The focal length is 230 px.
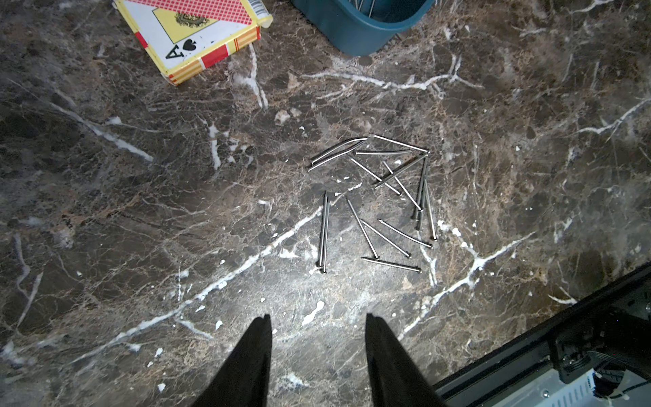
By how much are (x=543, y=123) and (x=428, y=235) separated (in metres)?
0.226

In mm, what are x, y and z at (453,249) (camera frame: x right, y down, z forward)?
(165, 60, 281)

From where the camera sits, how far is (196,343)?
21.7 cm

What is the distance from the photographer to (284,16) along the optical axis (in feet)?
0.752

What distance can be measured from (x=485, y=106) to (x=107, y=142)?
0.408 meters

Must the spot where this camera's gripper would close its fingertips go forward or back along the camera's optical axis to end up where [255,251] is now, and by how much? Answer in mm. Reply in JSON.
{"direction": "forward", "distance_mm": 132}

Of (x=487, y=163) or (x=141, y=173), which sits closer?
(x=141, y=173)

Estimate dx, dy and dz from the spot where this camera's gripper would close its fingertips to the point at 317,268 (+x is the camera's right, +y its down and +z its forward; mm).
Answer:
(-3, 20, 147)

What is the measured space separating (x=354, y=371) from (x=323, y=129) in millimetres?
252

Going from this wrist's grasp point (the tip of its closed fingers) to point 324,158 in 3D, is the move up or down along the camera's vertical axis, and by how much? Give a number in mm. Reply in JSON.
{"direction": "up", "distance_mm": 90}

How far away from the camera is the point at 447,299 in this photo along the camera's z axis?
0.281 meters

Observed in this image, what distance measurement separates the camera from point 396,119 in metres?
0.260

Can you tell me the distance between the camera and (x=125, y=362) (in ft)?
0.668

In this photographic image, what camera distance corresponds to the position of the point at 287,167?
0.233 metres

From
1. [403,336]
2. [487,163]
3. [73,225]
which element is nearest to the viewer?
[73,225]

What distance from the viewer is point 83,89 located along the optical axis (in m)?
0.192

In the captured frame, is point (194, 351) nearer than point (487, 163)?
Yes

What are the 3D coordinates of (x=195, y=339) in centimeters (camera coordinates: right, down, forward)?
(-11.8, 12.6, 21.6)

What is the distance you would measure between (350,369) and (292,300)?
0.101 m

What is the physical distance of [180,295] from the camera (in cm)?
21.3

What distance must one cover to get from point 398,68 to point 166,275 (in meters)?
0.312

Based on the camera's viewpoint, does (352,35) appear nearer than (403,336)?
Yes

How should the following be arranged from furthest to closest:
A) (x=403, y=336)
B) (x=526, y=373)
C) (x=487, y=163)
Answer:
(x=526, y=373) → (x=487, y=163) → (x=403, y=336)

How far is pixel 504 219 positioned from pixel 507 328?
0.136 metres

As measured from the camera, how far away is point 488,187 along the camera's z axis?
292 mm

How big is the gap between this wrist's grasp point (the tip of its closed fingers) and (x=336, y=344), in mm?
184

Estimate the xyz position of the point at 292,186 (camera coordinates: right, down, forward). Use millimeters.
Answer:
(-28, -11, 235)
